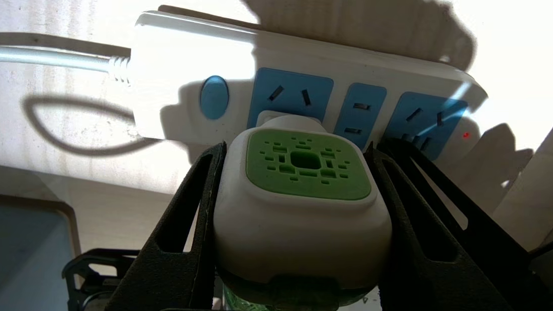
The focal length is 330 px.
distance from camera to the strip located at (297,90)	14.4 centimetres
viewer distance to the spot at (422,110)	15.7 centimetres
depth at the spot at (429,81)	15.0 centimetres
